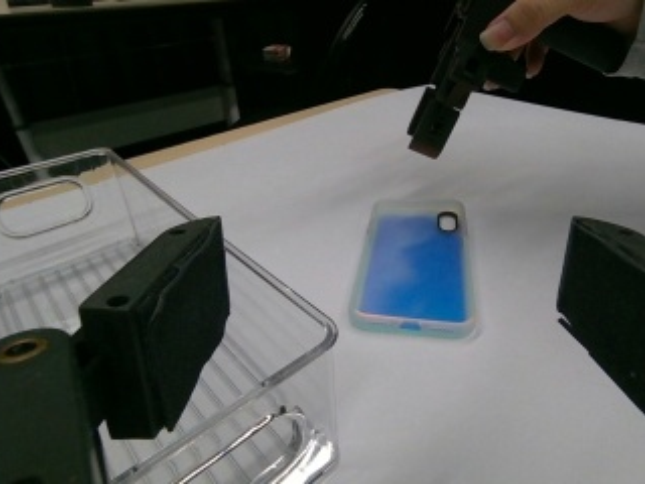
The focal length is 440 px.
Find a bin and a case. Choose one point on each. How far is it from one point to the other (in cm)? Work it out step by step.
Bin: at (59, 232), depth ≈ 30.8 cm
Case: at (416, 271), depth ≈ 30.3 cm
Difference across the image ≈ 25.4 cm
Depth difference = 30.8 - 30.3 = 0.5 cm
Straight-line distance = √(difference across the image² + depth difference²) = √(25.4² + 0.5²) = 25.4 cm
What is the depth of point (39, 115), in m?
1.537
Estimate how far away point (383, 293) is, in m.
0.283
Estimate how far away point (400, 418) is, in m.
0.207
